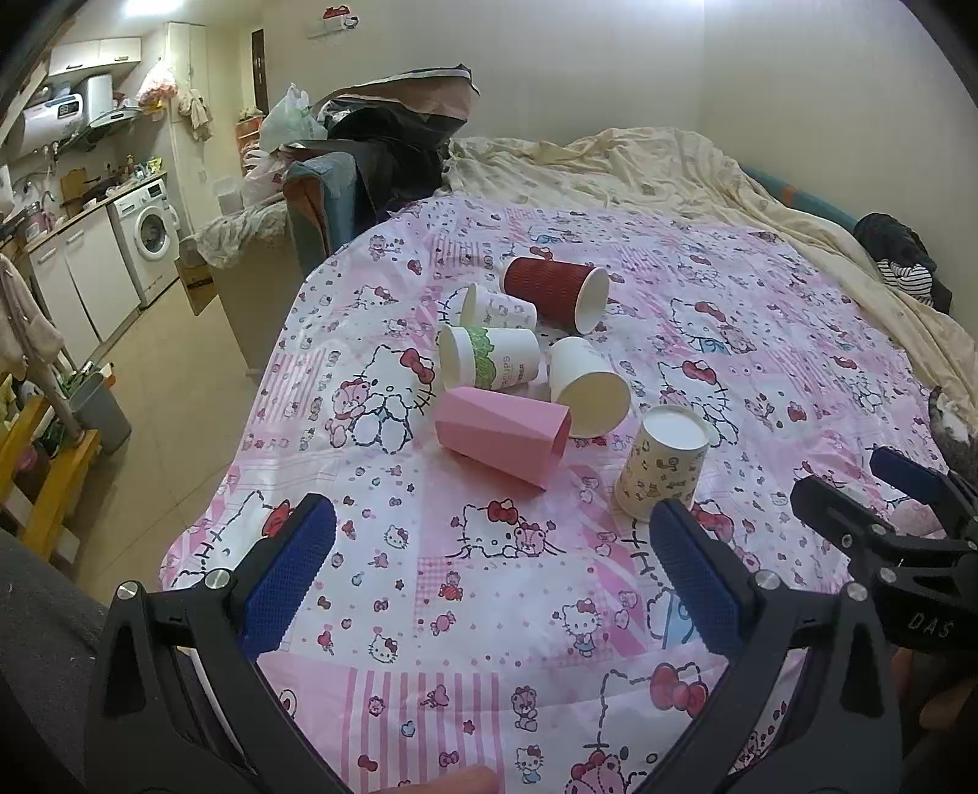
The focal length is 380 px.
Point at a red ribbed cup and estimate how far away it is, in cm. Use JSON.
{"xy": [557, 291], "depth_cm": 42.9}
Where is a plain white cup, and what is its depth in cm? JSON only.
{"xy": [587, 385], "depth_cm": 29.8}
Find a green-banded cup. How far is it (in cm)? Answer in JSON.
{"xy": [489, 364], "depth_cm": 32.8}
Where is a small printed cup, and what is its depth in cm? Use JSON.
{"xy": [499, 309], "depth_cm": 38.3}
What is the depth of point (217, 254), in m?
0.63
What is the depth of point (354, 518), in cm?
24.2
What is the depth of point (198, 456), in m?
0.87
